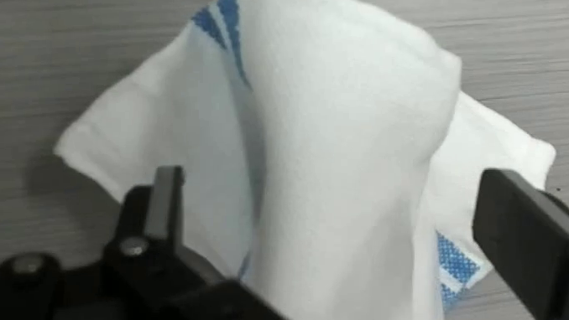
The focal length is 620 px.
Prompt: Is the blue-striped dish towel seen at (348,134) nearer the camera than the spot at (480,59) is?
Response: yes

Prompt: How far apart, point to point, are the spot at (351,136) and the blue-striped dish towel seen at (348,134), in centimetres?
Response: 0.1 cm

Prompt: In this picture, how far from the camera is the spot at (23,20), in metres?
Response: 0.214 m

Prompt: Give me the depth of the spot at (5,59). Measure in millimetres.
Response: 214 mm

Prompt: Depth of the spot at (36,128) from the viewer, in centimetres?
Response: 21.9 cm

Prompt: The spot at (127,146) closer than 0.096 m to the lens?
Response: no

